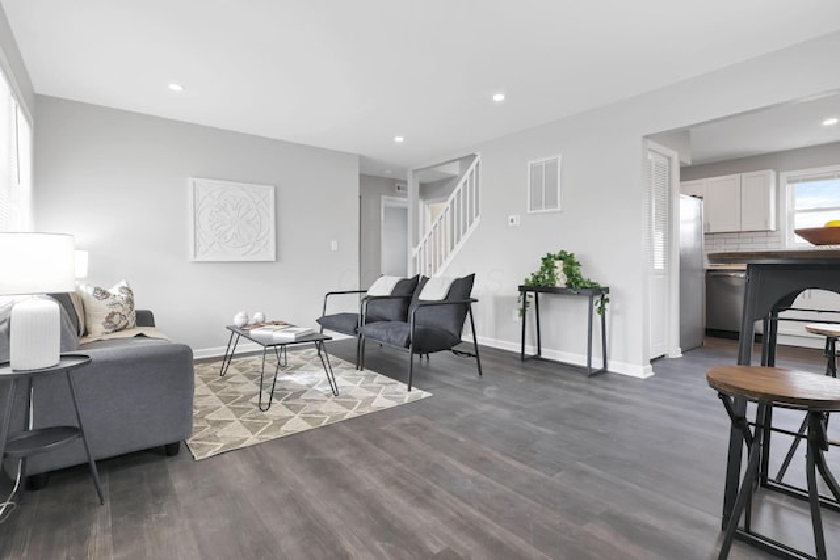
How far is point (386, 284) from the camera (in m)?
4.56
